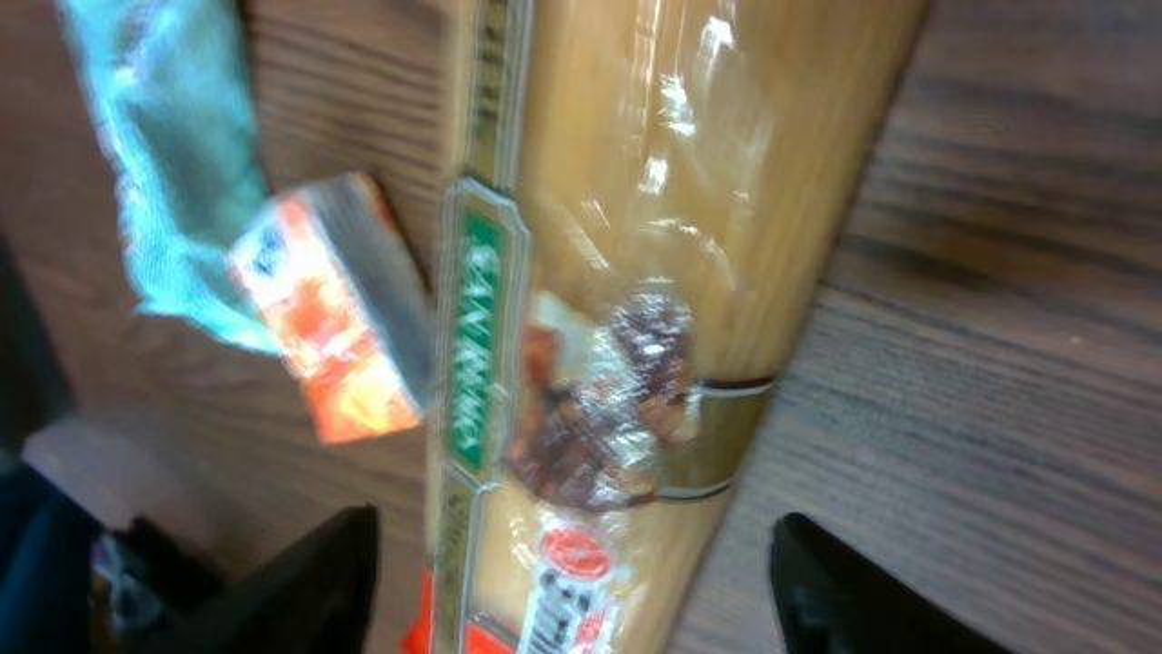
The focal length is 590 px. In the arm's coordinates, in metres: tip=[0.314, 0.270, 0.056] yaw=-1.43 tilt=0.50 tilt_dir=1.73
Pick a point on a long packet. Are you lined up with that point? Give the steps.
Long packet: pixel (672, 117)
Where the gripper would land: (648, 439)
Error right in the picture ≈ 0.001 m
Error up in the picture ≈ 0.062 m
Picture right, in the arm's axes = (cos(yaw), sin(yaw)) = (cos(-1.43), sin(-1.43)) = (0.140, -0.990)
Picture up, in the arm's axes = (-sin(yaw), cos(yaw)) = (0.990, 0.140)
Move = error right × picture right + error up × picture up = 0.001 × (0.140, -0.990) + 0.062 × (0.990, 0.140) = (0.062, 0.008) m
Target = tip + move = (0.314, 0.270) + (0.062, 0.008) = (0.376, 0.278) m
Length of the move = √(0.062² + 0.008²) = 0.063 m
Lined up (within 0.02 m)? 0.063 ≥ 0.02, so no
